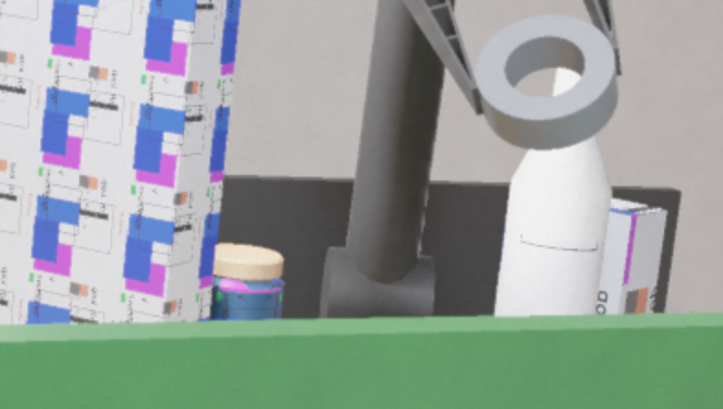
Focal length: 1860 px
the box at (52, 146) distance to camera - 1.07 m.
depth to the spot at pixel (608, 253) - 1.46 m.
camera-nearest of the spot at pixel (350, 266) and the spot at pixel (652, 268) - The spot at pixel (350, 266).
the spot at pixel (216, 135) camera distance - 1.07 m.
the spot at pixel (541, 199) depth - 1.36 m.
